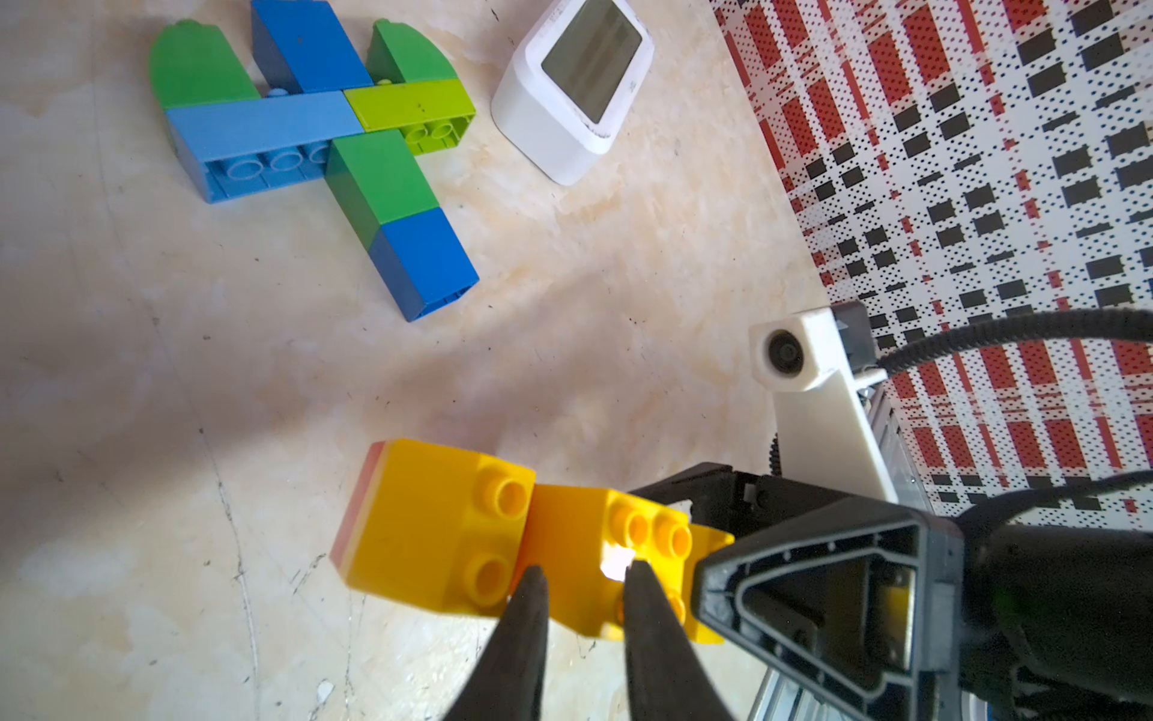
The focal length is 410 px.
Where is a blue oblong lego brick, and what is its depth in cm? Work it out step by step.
Pixel: (222, 131)
Edges: (262, 99), (268, 150)
Apparent size = sqrt((268 - 262)^2 + (150 - 99)^2) = 51 px
Real size: about 2.0 cm
Depth = focal length * real size / apparent size = 410 * 2.0 / 51 = 16.1 cm
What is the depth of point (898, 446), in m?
0.584
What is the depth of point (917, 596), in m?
0.122
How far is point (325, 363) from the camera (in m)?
0.187
